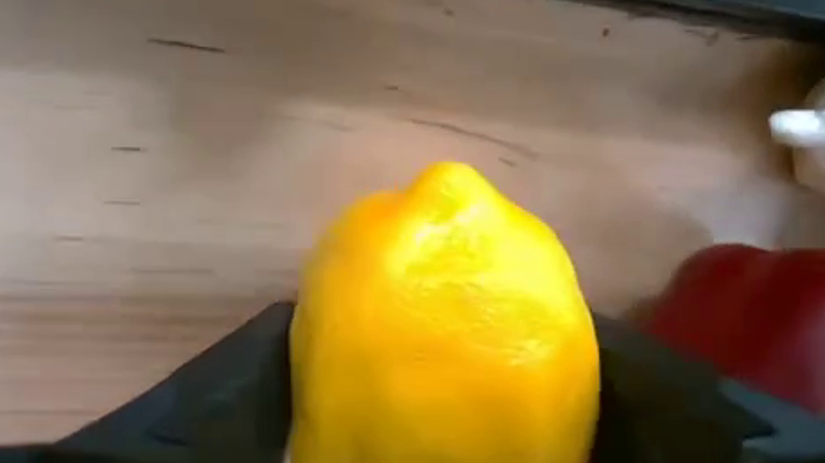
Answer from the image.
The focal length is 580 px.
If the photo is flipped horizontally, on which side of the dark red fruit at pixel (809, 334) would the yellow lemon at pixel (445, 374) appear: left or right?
right

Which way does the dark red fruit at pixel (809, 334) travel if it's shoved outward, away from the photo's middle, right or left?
right

